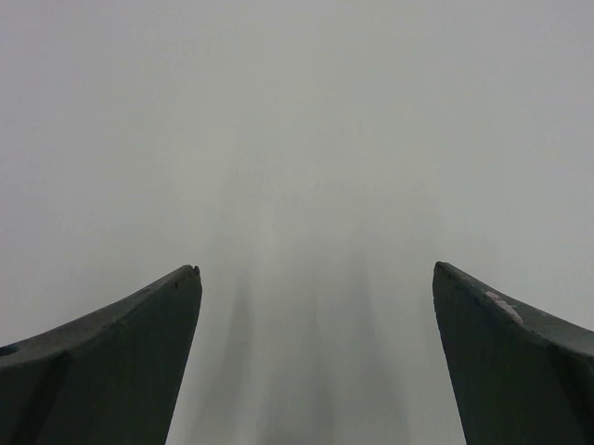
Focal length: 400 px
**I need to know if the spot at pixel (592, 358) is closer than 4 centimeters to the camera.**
no

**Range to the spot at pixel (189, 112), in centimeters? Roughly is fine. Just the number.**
27

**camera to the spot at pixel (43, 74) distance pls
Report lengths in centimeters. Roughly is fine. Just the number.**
29

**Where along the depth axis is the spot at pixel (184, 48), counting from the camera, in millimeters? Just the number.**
299

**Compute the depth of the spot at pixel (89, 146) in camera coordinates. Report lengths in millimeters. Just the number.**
258

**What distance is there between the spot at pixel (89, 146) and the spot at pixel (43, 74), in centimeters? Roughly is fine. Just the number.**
8

